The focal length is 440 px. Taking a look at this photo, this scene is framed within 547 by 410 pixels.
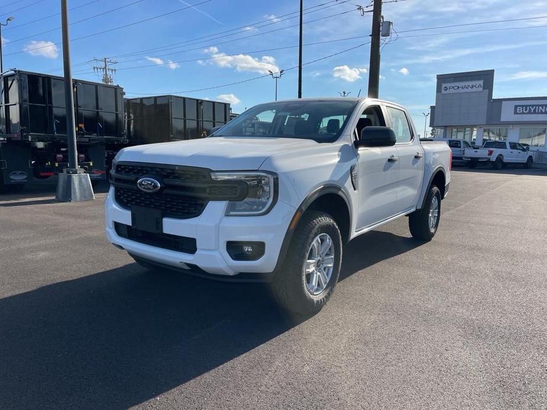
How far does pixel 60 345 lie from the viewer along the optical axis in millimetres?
3109

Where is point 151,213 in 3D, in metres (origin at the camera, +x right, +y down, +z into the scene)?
(-0.96, 0.07, 3.47)

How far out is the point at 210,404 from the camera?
8.13 feet

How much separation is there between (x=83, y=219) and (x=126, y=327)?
199 inches

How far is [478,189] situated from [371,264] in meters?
10.5

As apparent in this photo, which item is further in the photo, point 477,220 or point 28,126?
point 28,126

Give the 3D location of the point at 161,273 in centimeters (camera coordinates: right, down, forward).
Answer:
(-122, 74, 477)

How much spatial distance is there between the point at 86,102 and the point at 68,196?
12.1ft

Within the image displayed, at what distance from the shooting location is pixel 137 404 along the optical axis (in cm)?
246

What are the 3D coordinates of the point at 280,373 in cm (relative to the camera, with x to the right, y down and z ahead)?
(4, 108, 282)

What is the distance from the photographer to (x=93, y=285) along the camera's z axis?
437cm

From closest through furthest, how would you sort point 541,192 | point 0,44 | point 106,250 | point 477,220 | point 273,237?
point 273,237 → point 106,250 → point 477,220 → point 541,192 → point 0,44

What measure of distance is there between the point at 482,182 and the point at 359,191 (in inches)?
571

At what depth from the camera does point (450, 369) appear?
9.45 ft

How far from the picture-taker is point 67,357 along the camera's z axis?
2951 mm

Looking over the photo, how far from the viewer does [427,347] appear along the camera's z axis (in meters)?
3.18

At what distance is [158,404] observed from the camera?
247 centimetres

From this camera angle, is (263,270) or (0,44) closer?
(263,270)

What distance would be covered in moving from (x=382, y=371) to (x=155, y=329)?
5.61ft

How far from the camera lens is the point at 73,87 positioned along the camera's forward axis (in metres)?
11.8

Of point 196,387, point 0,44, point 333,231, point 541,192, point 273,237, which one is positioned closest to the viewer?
point 196,387

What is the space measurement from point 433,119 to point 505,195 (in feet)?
110

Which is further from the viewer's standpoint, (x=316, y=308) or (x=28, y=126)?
(x=28, y=126)
